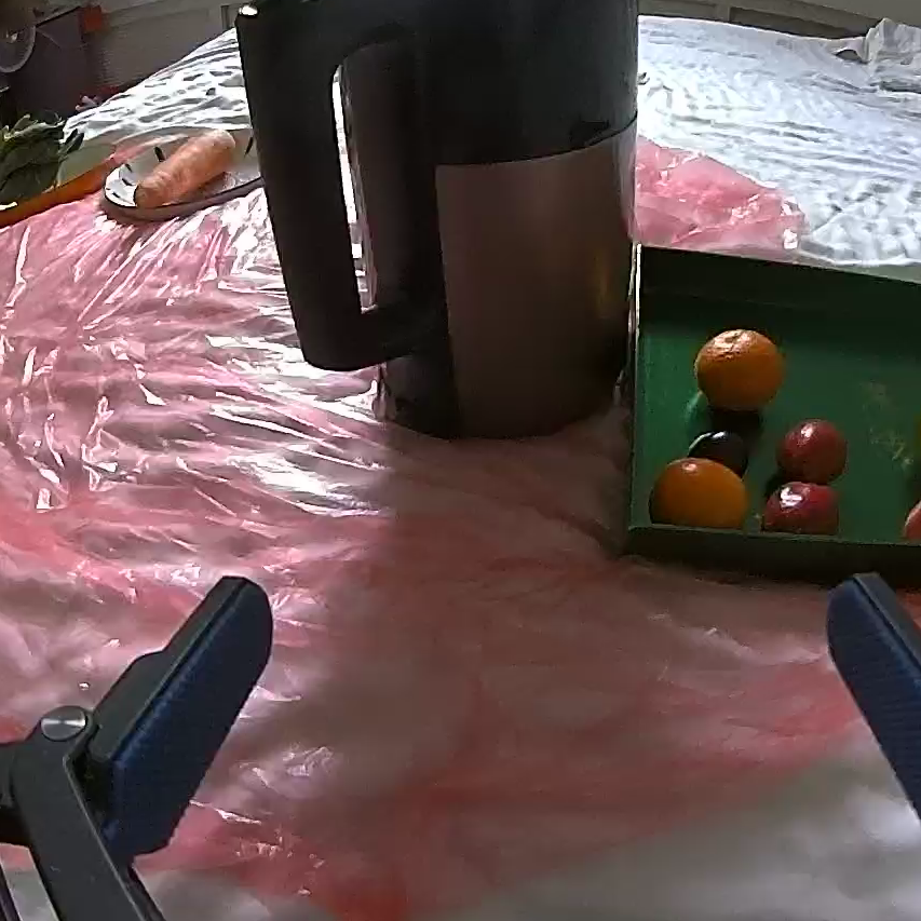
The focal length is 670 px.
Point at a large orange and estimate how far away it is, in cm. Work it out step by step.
Pixel: (739, 366)
Edge pixels: (695, 370), (783, 370)
Apparent size = 783 - 695 = 88 px
Real size ≈ 4.5 cm
Distance from the camera = focal length · real size / apparent size = 670 · 4.5 / 88 = 34.3 cm
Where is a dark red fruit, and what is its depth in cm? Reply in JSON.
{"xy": [811, 454], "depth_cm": 28.8}
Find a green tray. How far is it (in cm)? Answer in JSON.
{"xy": [877, 351], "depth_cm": 38.6}
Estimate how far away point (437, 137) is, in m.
0.230
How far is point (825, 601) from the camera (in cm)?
24.1
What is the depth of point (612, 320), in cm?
33.1
